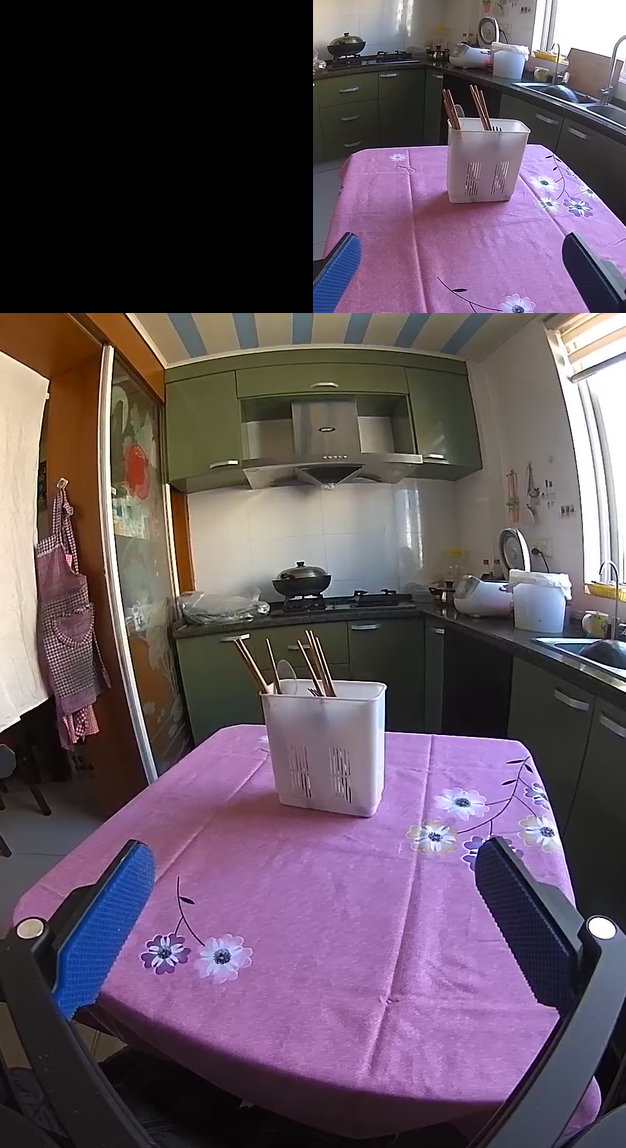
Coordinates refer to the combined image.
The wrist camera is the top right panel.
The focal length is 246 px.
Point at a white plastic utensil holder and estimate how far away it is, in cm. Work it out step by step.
Location: (487, 162)
Opposite edges: (447, 159), (520, 162)
Apparent span = sqrt((520 - 447)^2 + (162 - 159)^2) = 73 px
Physical span: about 13.9 cm
Depth = focal length * physical span / apparent span = 246 * 13.9 / 73 = 46.8 cm
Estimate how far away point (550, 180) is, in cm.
59.3
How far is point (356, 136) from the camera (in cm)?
182.1
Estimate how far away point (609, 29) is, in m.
1.200
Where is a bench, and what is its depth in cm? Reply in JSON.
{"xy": [424, 245], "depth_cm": 38.5}
